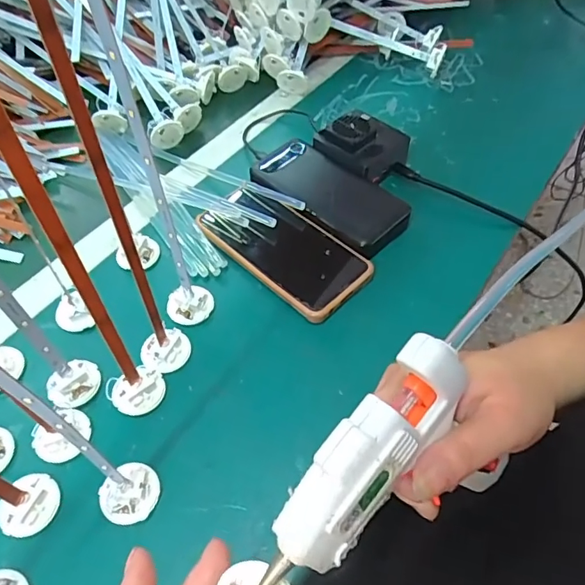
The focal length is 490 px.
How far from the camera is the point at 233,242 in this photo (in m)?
0.460

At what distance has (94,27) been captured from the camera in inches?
23.46

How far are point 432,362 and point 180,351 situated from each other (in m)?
0.230

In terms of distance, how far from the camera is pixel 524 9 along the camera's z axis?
0.727 metres

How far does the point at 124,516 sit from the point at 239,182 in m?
0.314

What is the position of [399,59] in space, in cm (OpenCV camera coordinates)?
(13.6, -29.7, 63.4)

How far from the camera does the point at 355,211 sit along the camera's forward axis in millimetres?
460

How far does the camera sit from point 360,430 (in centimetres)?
21.1

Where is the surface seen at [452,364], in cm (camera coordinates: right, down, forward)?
(7.1, 3.2, 21.9)

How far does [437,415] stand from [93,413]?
0.256m

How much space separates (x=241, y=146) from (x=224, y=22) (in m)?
0.249

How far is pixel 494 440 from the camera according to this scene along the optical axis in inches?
8.85

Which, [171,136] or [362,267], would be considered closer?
[362,267]

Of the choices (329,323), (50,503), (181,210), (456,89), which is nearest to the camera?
(50,503)

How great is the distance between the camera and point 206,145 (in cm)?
56.3

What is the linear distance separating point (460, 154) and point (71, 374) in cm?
51.4

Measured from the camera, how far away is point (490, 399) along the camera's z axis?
0.236 metres

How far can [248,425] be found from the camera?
36.5 centimetres

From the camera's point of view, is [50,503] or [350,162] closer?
[50,503]

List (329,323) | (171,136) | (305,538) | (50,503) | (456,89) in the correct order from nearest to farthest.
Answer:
(305,538), (50,503), (329,323), (171,136), (456,89)

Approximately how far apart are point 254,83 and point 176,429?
1.488ft

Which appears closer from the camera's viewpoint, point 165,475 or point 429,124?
point 165,475

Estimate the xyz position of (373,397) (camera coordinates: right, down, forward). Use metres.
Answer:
(0.036, 0.046, 0.219)
